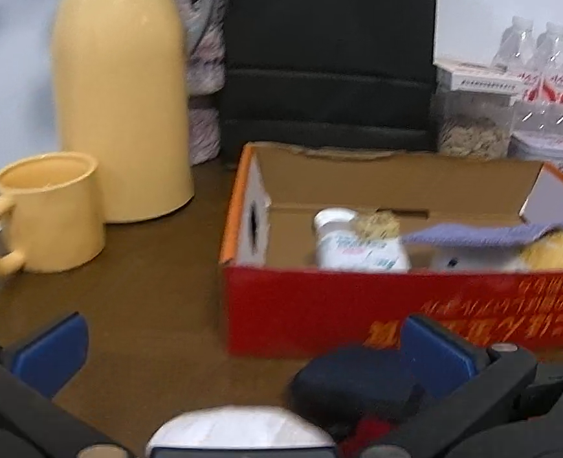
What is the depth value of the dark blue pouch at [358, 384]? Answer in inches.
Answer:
9.1 in.
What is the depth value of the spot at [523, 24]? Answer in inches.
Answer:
23.5 in.
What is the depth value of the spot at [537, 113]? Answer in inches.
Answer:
25.0 in.
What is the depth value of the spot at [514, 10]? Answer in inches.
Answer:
24.4 in.
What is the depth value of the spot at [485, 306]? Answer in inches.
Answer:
11.2 in.
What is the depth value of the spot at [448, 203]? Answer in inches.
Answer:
19.7 in.
